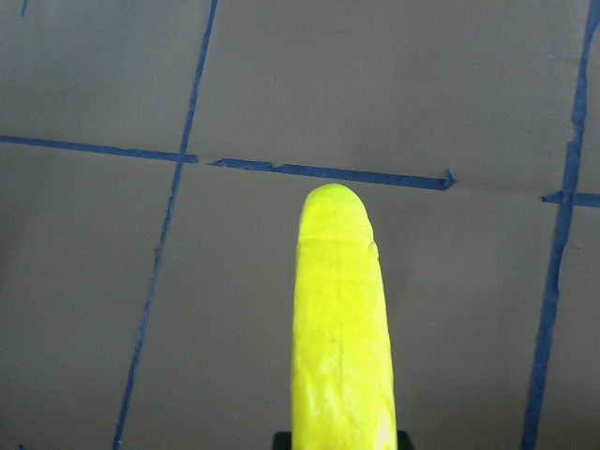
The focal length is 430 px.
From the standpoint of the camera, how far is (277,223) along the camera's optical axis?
17.54 inches

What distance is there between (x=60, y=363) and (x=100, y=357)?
7.1 centimetres

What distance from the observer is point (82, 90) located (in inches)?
23.98

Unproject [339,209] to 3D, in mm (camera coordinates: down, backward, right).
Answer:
(-5, -156, 14)

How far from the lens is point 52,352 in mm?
556

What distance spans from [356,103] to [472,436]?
0.31m

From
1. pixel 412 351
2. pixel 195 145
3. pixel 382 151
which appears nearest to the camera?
pixel 412 351

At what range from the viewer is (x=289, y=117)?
458 millimetres

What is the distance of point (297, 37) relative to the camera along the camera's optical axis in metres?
0.47

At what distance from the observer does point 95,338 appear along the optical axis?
0.53 meters

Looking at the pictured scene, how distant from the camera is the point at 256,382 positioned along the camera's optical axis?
429 millimetres

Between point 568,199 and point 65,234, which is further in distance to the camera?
point 65,234

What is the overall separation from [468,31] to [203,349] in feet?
1.33

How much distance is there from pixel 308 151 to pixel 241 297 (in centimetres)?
16.6

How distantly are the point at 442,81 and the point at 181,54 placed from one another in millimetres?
322

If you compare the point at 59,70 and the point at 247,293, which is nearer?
the point at 247,293

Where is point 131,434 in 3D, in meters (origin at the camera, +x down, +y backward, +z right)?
(0.236, -0.483, -0.189)

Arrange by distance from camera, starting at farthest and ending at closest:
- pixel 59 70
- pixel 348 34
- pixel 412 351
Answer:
1. pixel 59 70
2. pixel 348 34
3. pixel 412 351

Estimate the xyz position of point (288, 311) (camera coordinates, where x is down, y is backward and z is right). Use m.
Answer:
(0.087, -0.426, -0.013)

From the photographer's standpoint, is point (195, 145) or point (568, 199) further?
point (195, 145)

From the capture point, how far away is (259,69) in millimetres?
483

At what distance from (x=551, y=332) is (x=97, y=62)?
62.8cm

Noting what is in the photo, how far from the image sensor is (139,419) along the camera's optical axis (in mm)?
482
